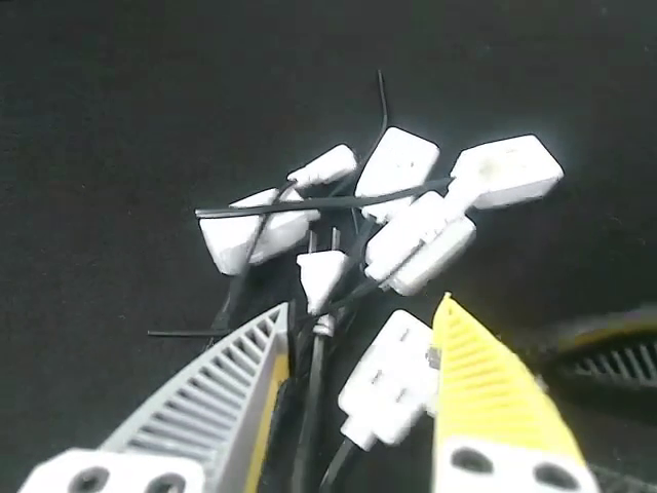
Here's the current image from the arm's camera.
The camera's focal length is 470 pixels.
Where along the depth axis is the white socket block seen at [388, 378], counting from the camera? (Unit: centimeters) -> The camera is 19.3 centimeters from the white socket block seen at [388, 378].
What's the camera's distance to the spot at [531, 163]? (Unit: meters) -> The camera is 0.247 meters from the spot at [531, 163].
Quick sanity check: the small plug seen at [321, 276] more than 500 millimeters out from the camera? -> no
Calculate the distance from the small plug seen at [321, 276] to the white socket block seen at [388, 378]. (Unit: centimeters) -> Best guess: 5.6 centimeters.
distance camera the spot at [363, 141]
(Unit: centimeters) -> Looks like 28.0 centimeters.
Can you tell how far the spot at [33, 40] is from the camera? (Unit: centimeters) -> It's 32.2 centimeters away.
